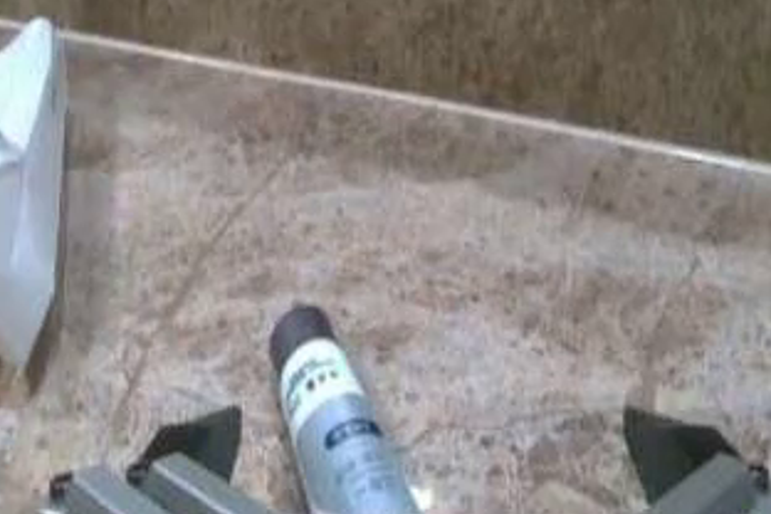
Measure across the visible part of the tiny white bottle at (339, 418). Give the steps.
Real span ≈ 2.4 cm
Opposite edges: (289, 439), (371, 405)
Span in the image = √((371 - 289)² + (439 - 405)²) = 89 px
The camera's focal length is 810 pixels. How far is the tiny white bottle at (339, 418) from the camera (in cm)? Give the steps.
Depth = focal length × real span / span in the image = 810 × 2.4 / 89 = 21.8 cm
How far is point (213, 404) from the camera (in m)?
0.252
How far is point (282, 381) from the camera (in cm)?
23.8
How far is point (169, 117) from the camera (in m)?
0.375
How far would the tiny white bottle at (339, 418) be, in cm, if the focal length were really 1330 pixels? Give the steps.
Depth = focal length × real span / span in the image = 1330 × 2.4 / 89 = 35.9 cm
